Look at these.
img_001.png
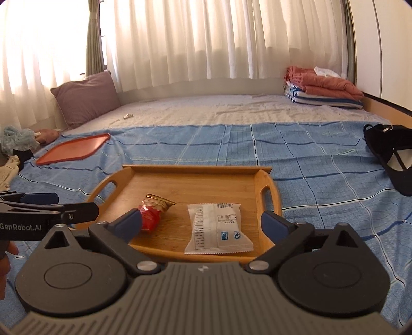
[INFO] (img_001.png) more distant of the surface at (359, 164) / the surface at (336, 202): surface at (359, 164)
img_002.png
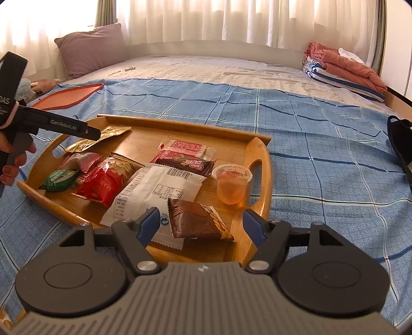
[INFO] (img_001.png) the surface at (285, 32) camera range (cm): 120.2
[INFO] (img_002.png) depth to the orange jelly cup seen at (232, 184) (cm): 21.4
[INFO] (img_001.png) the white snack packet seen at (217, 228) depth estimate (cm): 25.8
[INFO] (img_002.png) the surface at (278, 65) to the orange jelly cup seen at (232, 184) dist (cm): 136.1
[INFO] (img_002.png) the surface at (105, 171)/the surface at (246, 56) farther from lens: surface at (246, 56)
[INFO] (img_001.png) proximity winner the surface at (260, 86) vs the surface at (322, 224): surface at (322, 224)
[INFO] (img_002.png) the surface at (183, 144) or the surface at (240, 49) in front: surface at (183, 144)
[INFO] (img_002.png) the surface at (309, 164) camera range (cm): 29.0
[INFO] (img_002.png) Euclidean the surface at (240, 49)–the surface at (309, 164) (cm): 131.8
